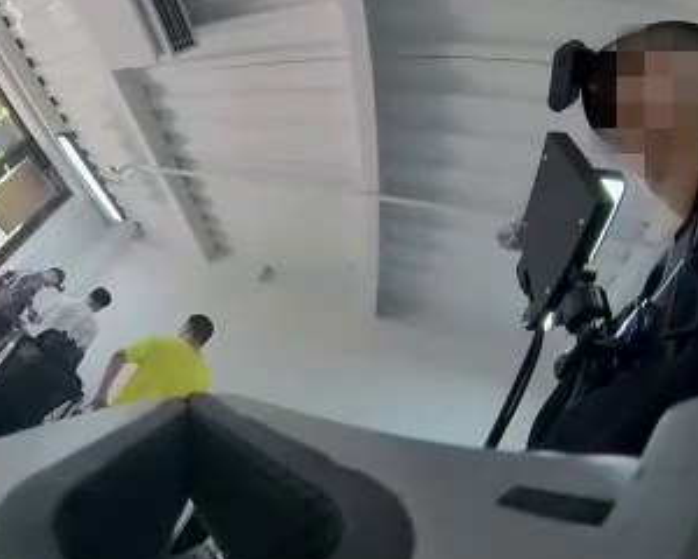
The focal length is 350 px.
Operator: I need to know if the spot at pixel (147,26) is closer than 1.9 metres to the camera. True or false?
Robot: False
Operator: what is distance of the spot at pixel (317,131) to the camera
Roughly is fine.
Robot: 3.6 metres
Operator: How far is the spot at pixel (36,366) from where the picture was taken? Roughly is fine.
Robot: 2.6 metres
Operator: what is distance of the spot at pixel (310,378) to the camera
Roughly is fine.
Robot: 5.3 metres
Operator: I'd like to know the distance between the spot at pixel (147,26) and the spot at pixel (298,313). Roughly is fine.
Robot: 4.7 metres
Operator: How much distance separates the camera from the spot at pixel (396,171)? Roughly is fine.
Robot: 3.7 metres
